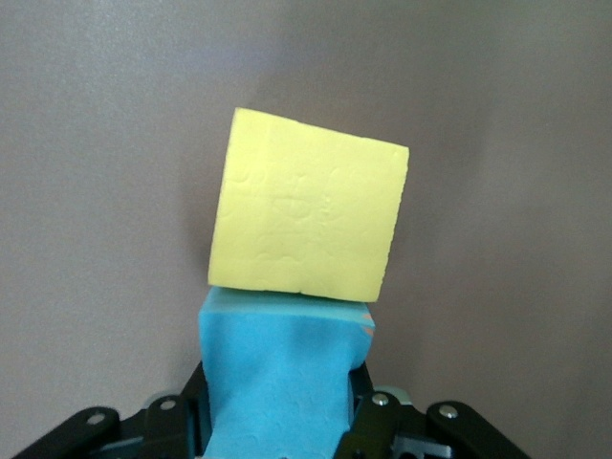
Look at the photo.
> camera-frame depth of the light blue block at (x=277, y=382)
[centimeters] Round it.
13
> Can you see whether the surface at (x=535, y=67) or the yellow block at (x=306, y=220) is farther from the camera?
surface at (x=535, y=67)
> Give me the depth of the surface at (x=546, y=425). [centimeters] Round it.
25
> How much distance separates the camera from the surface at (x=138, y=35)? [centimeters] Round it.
16
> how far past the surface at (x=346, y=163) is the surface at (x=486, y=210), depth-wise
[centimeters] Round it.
8
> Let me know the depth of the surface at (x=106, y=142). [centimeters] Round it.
16
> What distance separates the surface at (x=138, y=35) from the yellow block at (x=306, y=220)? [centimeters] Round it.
11
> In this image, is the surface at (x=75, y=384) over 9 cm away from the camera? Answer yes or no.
Yes
